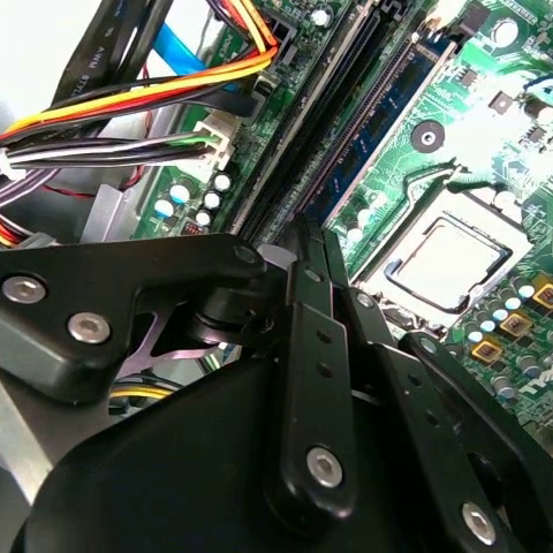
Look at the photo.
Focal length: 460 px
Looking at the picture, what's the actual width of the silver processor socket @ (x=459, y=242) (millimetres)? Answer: I'd say 63 millimetres.
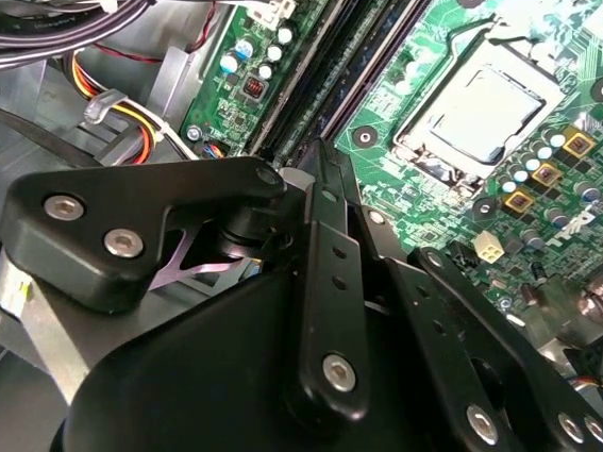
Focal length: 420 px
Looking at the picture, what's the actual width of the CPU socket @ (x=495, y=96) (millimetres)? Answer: I'd say 67 millimetres.
